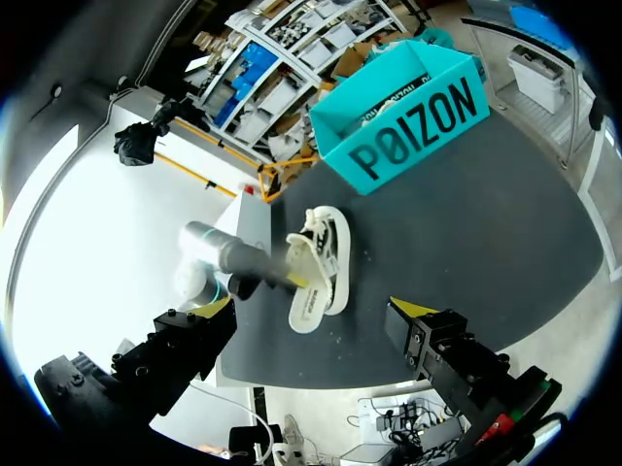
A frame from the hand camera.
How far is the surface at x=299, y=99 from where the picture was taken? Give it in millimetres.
2201 mm

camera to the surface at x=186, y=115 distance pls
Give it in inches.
62.1 in

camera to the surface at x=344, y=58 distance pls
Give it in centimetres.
126.9 cm

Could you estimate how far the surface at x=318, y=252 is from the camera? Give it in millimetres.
401 mm

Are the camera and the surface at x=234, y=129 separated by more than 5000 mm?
no

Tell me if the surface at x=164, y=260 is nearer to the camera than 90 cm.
no

